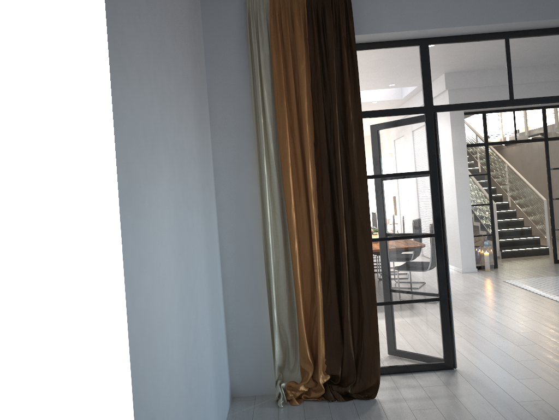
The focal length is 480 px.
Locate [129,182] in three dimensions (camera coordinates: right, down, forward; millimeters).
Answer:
(-503, -50, 1624)

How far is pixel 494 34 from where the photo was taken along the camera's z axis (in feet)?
12.9

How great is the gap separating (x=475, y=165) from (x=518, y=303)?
3.08 metres

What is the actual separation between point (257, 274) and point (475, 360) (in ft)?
6.62

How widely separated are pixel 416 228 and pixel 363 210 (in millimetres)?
653

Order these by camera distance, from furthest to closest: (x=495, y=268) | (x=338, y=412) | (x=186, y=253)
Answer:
(x=495, y=268)
(x=338, y=412)
(x=186, y=253)

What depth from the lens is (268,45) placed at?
3694 millimetres

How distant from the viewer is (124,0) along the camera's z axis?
1726mm

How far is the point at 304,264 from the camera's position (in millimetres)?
3646

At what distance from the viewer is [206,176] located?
3.32 m

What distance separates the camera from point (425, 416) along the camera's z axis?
3.18m

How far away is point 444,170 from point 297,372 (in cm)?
596

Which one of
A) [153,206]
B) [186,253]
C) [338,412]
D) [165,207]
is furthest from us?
[338,412]

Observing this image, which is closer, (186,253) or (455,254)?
(186,253)

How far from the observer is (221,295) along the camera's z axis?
3645mm

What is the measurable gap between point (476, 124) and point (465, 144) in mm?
487

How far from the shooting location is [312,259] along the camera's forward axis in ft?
12.0

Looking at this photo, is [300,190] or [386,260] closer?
[300,190]

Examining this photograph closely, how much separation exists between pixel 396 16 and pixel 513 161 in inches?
435

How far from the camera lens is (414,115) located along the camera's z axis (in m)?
3.94

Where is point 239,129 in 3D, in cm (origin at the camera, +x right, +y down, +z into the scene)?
(-31, -52, 373)

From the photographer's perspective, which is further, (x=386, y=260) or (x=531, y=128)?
(x=531, y=128)

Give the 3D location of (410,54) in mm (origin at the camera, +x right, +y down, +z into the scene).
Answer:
(1071, -1159, 3946)
